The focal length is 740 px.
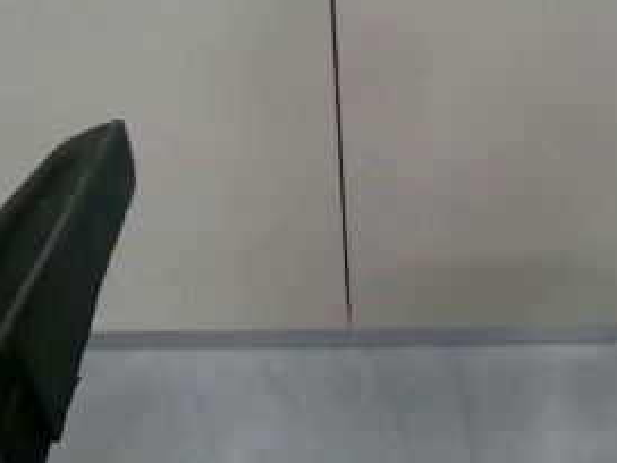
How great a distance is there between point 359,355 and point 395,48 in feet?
1.437

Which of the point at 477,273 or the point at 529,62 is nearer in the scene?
the point at 529,62

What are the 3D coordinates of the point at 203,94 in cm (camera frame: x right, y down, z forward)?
(-7.3, -9.7, 52.1)

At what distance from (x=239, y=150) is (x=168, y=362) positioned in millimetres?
366

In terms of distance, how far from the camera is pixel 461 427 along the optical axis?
0.775 meters

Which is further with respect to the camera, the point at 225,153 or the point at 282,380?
the point at 282,380

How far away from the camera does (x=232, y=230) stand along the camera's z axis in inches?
24.80

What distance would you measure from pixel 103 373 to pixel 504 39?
579 mm

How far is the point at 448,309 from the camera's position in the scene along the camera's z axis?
71.0 cm

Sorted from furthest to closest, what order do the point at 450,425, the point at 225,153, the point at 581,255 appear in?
the point at 450,425 → the point at 581,255 → the point at 225,153

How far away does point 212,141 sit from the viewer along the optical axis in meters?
0.555

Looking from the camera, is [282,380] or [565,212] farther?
[282,380]

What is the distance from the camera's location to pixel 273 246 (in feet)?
2.112

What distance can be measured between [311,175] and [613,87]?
23.2 centimetres

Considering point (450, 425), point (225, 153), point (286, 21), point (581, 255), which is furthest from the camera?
point (450, 425)

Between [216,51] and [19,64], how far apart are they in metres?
0.135

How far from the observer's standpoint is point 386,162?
56.6cm

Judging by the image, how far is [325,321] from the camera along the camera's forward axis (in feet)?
2.375

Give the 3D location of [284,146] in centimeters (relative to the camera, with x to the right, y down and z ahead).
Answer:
(-1.7, -6.4, 55.6)

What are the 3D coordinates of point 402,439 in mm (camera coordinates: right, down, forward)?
(97, 210, 770)

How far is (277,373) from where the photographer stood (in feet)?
2.726

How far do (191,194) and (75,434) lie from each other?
0.347 m

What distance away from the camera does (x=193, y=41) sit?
49.0 centimetres
